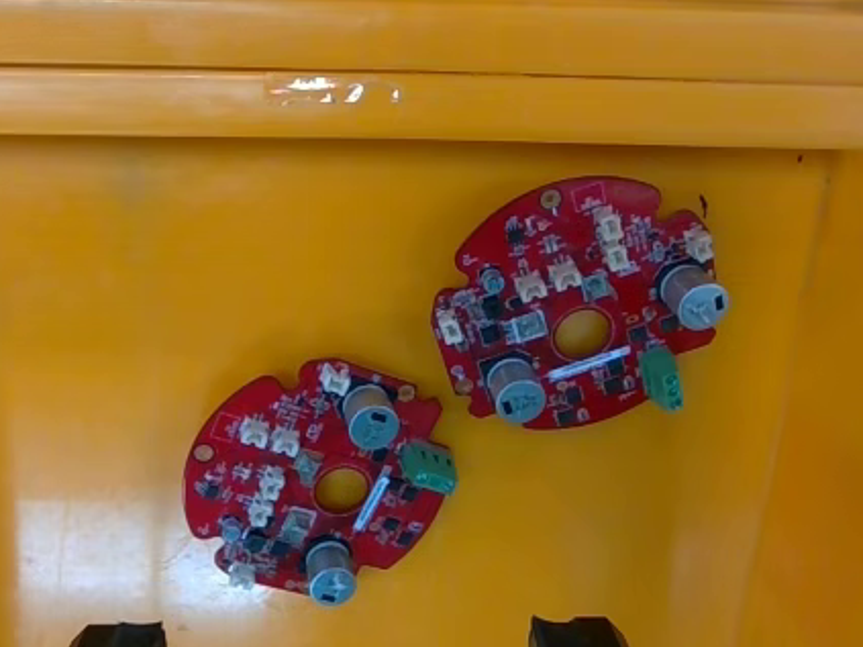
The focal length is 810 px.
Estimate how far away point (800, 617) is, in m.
0.27
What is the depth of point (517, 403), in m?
0.25
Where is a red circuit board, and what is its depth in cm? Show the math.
Pixel: (527, 268)
Endpoints: (439, 345), (711, 259)
Apparent size = sqrt((711 - 439)**2 + (345 - 259)**2) = 285 px
Physical size ~ 8.8 cm
Distance from the camera = focal length * physical size / apparent size = 810 * 8.8 / 285 = 25.0 cm
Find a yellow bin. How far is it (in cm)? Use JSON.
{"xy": [178, 27], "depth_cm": 17.8}
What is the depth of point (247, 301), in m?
0.26
